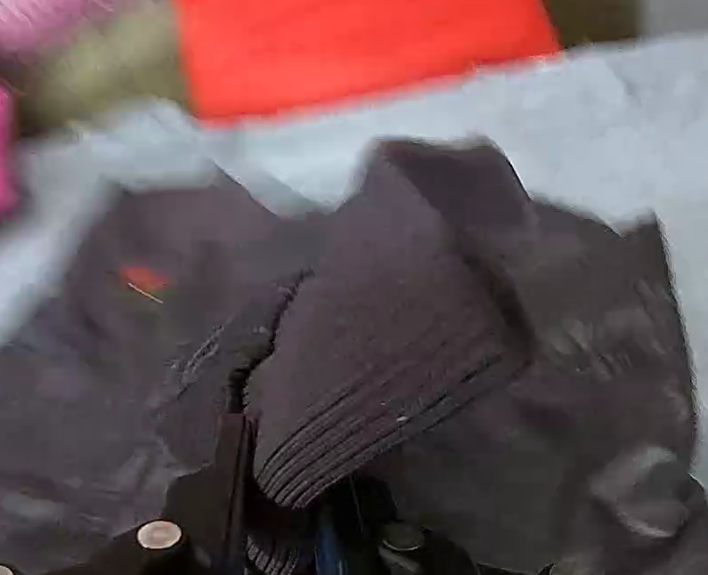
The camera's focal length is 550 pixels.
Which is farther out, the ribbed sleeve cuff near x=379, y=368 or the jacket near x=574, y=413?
The jacket sits farther back.
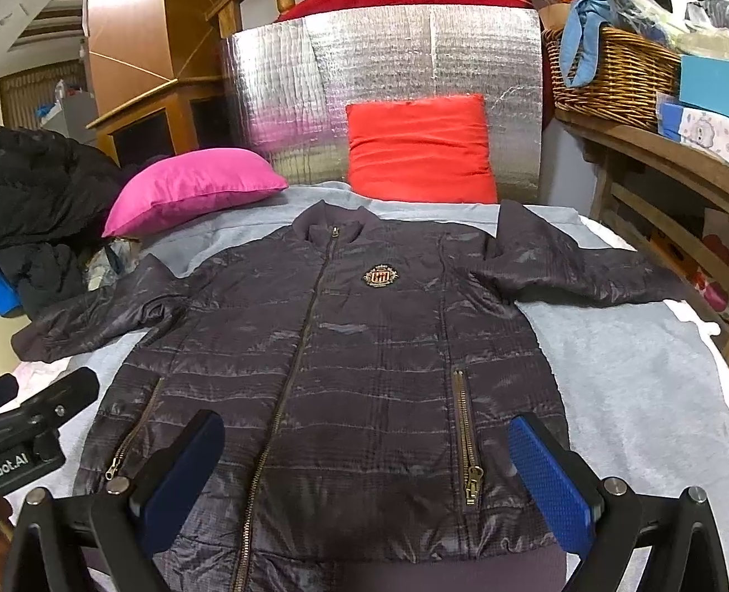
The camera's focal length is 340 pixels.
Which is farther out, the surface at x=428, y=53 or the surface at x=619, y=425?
The surface at x=428, y=53 sits farther back.
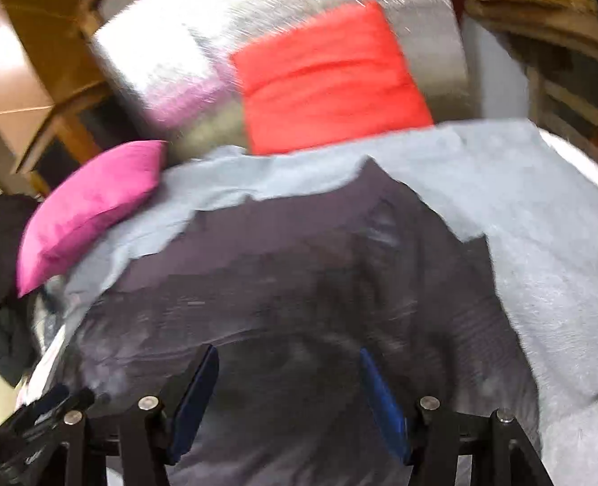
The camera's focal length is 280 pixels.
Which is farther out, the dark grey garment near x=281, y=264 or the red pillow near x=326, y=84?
The red pillow sits farther back.
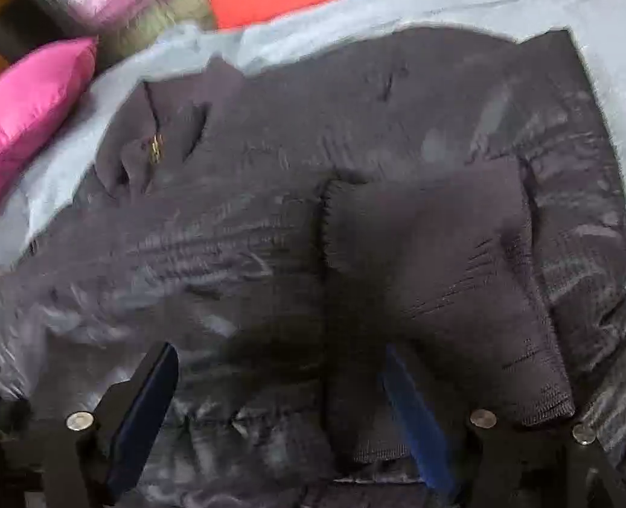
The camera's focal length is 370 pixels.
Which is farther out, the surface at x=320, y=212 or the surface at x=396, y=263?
The surface at x=320, y=212 sits farther back.
